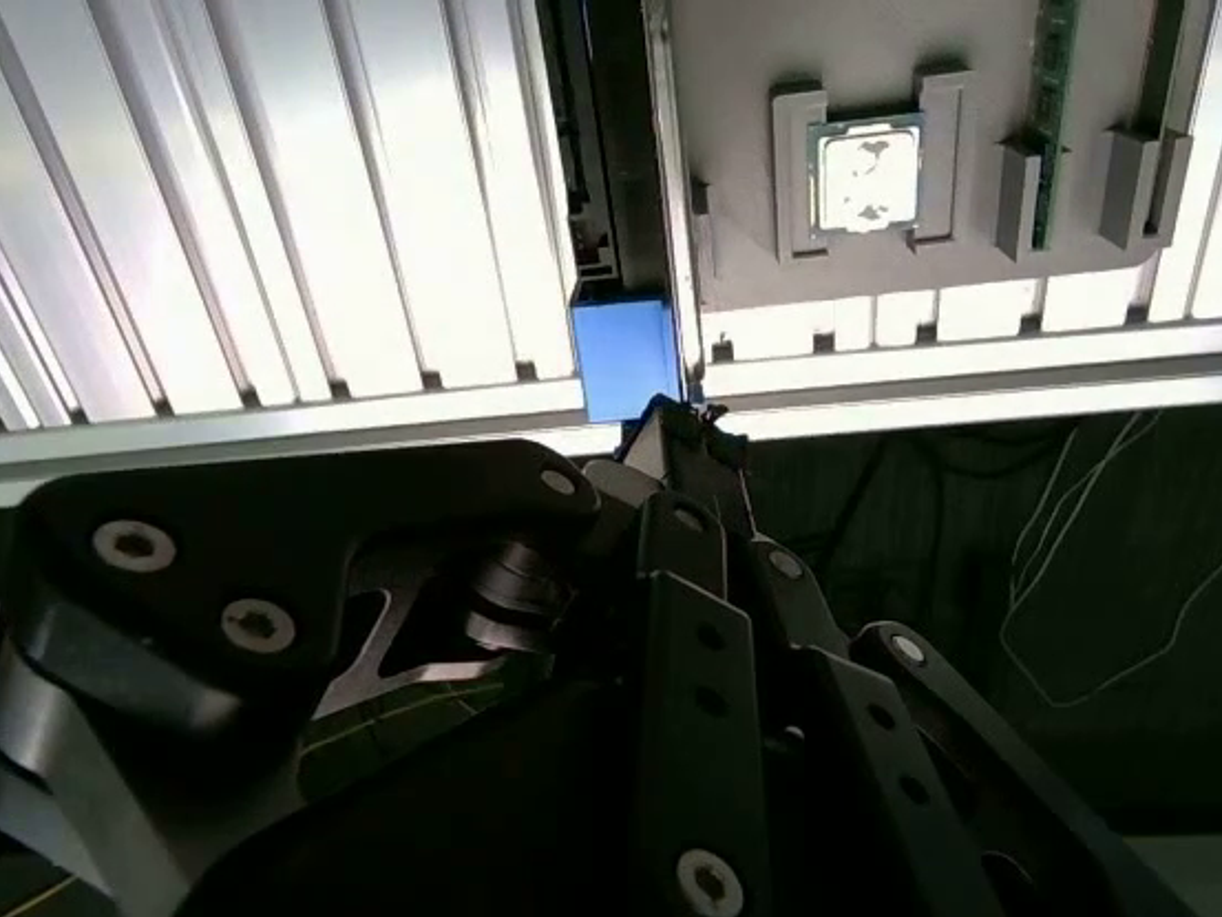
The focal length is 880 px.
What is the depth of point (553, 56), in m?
0.154
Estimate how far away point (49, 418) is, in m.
0.372
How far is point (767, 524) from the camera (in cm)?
133.4
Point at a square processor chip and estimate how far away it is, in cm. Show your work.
Location: (865, 164)
Endpoints: (865, 120), (865, 233)
Size in pixels = 233 - 120 = 113 px
Physical size ≈ 3.5 cm
Distance from the camera = focal length * physical size / size in pixels = 880 * 3.5 / 113 = 27.3 cm
